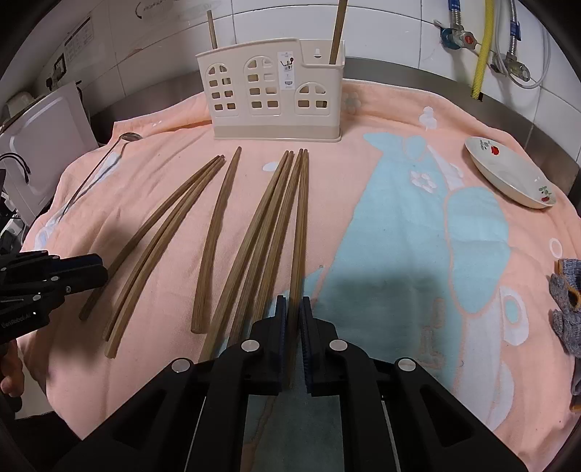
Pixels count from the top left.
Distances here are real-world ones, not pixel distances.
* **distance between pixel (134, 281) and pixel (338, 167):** 8.8 in
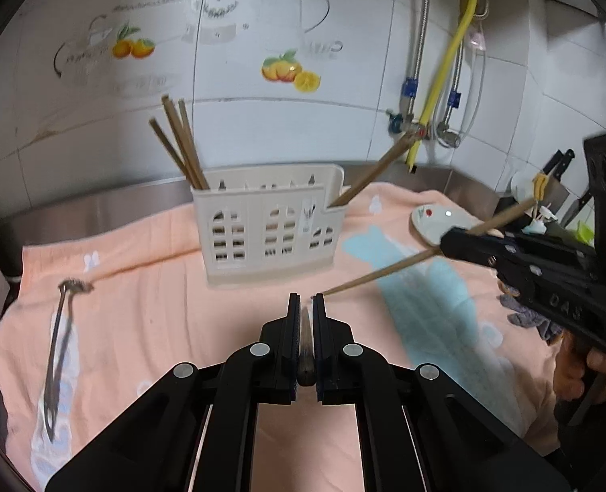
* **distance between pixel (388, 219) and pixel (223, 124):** 14.7 in
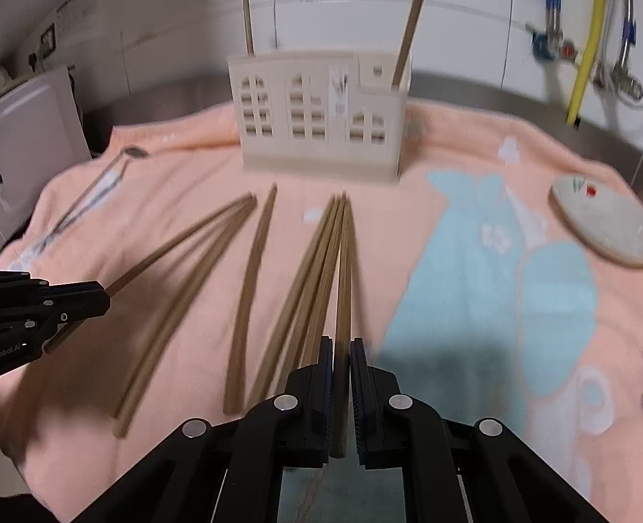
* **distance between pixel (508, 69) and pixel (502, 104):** 2.4 in
